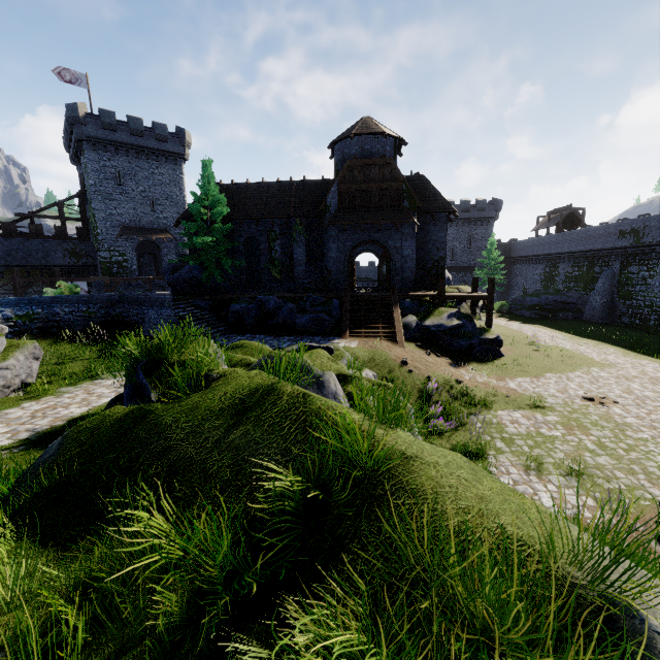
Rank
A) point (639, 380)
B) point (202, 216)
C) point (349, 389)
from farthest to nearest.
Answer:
point (202, 216), point (639, 380), point (349, 389)

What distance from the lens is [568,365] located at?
19000mm

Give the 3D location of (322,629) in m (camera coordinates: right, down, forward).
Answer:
(-0.05, 2.07, 2.29)

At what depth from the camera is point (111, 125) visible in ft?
113

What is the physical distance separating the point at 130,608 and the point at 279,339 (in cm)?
1555

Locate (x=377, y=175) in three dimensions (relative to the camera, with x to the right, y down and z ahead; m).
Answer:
(3.27, -10.51, 22.50)

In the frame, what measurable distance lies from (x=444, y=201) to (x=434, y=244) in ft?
10.7

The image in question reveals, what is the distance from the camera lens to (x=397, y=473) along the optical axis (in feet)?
11.0

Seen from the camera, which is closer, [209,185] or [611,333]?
[209,185]

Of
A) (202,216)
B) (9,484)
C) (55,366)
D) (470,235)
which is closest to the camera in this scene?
(9,484)

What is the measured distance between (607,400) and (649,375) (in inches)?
219

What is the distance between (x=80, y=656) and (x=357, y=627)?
205 cm

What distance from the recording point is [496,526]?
285 centimetres

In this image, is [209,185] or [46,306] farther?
[209,185]

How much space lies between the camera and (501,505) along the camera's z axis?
3.20 meters

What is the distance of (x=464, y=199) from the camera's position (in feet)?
178

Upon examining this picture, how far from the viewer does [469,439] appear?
34.8 ft

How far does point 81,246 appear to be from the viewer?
36.5 m

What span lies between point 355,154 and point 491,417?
71.3 feet

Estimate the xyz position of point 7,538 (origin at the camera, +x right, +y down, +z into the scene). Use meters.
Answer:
(-3.55, 2.30, 3.64)

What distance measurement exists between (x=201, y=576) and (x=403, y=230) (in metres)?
22.8

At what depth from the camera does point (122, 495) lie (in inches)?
147

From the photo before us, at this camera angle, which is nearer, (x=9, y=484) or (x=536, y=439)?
(x=9, y=484)
